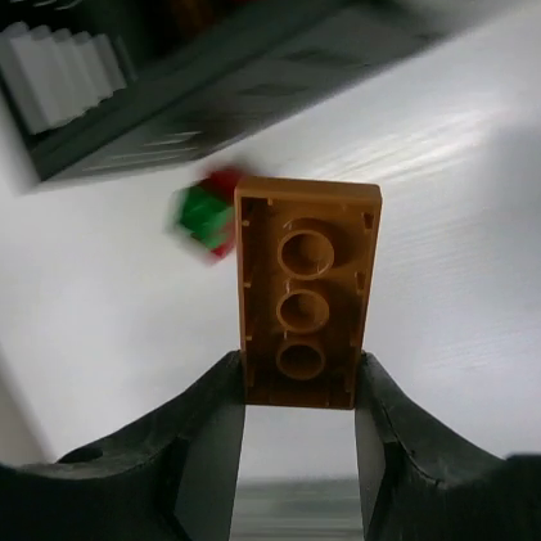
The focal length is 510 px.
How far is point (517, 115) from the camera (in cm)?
27.0
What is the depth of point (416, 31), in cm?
22.9
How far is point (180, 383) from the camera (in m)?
0.458
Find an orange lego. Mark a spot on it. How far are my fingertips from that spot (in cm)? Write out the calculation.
Where the fingertips would meet: at (300, 365), depth ≈ 14.9 cm
Orange lego: at (306, 233), depth ≈ 11.6 cm
Ahead = object depth - fingertip depth = 11.6 - 14.9 = -3.3 cm
Right of the fingertips ≈ 0.3 cm
Down from the fingertips ≈ -3.5 cm
Distance = √(ahead² + right² + down²) = √((-3.3)² + 0.3² + (-3.5)²) = 4.8 cm
